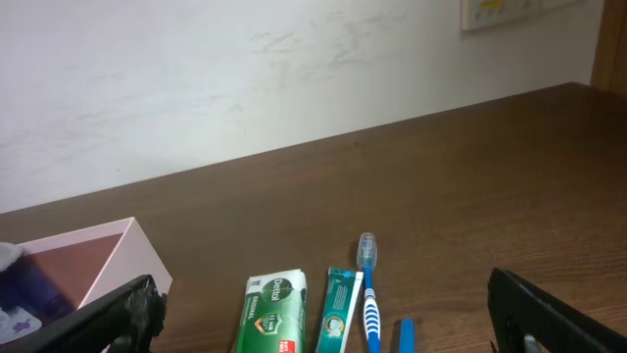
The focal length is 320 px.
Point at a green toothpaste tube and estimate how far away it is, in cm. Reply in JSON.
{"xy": [343, 287], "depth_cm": 29.0}
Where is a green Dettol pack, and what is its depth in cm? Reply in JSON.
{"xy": [270, 333], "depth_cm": 24.2}
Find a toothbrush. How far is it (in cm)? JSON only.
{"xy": [366, 253], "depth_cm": 31.0}
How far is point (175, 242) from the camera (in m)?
0.43
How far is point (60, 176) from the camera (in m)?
0.62
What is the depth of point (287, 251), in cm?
36.7
